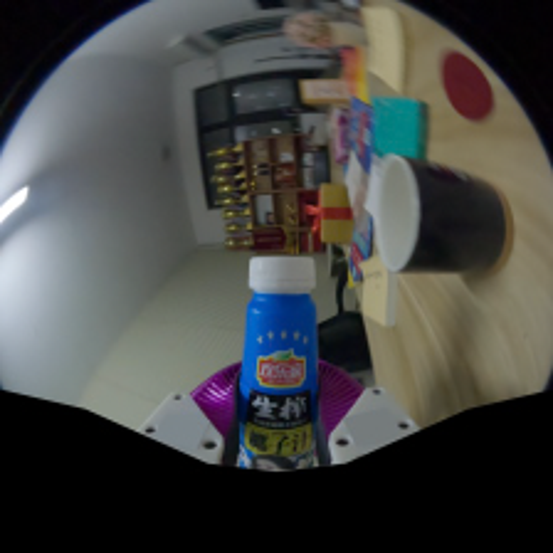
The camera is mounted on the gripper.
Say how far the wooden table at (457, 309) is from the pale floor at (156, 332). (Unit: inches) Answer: Best guess: 96.2 inches.
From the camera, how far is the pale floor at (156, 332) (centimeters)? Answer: It's 200.7 centimeters away.
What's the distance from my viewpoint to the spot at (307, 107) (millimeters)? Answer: 2402 millimeters or so.
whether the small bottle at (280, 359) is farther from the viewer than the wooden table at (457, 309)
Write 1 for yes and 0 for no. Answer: 0
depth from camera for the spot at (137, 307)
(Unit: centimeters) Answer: About 226.3 centimeters from the camera.
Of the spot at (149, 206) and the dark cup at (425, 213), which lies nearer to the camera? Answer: Looks like the dark cup at (425, 213).
